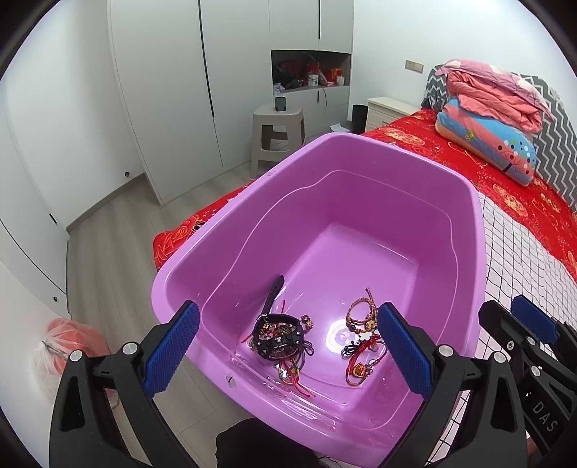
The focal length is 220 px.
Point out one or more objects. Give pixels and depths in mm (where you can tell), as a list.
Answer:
- purple plastic tub [465,216]: 215 mm
- red bag [69,346]
- grey stool [278,133]: 1349 mm
- black watch [278,340]: 240 mm

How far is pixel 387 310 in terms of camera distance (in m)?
0.096

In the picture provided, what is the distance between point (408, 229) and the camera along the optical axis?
34.3 centimetres

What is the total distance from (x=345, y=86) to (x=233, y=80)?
126.5 centimetres

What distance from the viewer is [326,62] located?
1.744 metres

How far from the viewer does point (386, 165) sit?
1.010ft

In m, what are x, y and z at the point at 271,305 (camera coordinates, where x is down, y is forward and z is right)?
(0.096, 0.318, -0.026)

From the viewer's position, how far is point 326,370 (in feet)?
0.857

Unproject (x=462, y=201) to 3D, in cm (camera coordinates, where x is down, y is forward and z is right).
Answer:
(-5.4, 23.4, 24.1)

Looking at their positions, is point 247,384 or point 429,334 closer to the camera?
point 247,384

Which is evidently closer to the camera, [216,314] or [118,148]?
[216,314]

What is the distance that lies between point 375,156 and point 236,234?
9.54 inches

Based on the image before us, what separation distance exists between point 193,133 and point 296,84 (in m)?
1.045

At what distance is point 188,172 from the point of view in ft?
4.303

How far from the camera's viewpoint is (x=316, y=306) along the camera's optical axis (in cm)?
32.6

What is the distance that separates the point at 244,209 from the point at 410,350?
0.191 meters

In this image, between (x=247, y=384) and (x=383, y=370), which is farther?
(x=383, y=370)

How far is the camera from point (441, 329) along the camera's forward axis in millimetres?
162
